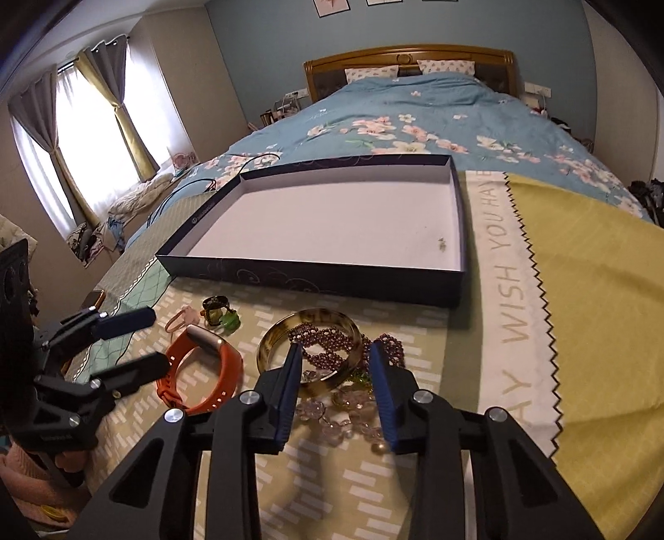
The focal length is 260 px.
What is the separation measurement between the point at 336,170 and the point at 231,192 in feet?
0.525

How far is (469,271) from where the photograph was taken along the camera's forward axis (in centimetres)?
16.6

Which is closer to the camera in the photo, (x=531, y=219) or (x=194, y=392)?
(x=194, y=392)

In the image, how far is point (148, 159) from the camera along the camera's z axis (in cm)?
174.2

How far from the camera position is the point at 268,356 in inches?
6.04

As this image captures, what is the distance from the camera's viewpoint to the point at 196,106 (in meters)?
1.759

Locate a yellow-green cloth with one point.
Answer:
(581, 291)

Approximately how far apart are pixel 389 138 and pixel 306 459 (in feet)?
2.113

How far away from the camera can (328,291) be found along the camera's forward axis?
7.01 inches

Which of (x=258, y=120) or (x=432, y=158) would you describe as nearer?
(x=432, y=158)

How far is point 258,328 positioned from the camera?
0.577ft

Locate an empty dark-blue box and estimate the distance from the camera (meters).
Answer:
(332,274), 0.162 meters

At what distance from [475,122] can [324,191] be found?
875mm

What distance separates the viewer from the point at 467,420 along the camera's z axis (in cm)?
6.7

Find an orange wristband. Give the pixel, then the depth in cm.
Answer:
(203,374), 15.8 cm

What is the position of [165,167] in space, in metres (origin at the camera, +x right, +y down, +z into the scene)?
(-1.728, -1.238, 1.997)

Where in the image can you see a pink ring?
[183, 318]

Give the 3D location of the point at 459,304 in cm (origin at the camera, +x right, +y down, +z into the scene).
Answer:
(8.1, 1.1, 15.0)

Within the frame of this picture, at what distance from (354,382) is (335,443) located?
3.4 cm

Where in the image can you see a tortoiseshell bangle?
(311, 349)

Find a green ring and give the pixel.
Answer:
(226,318)

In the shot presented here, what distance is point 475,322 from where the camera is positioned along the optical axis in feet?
0.453

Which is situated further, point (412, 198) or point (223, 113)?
point (223, 113)
